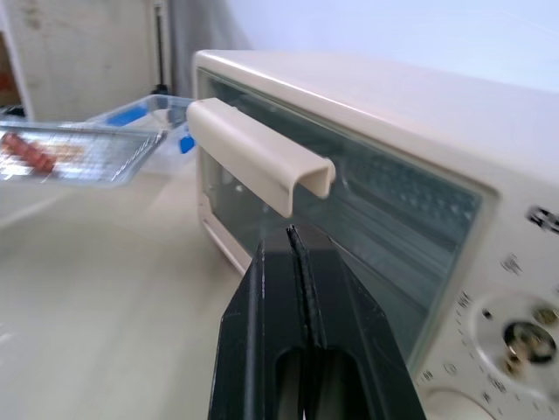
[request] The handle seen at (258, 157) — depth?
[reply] The picture puts the handle seen at (258, 157) at a depth of 179 mm.
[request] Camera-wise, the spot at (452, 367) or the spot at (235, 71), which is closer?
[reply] The nearer to the camera, of the spot at (452, 367) and the spot at (235, 71), is the spot at (452, 367).
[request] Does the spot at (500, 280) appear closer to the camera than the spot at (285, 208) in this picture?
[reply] yes
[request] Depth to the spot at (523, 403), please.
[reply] Along the camera's viewing axis, the spot at (523, 403) is 140 mm out.
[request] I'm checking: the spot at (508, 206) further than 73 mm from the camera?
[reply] yes
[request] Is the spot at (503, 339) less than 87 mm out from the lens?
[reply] no
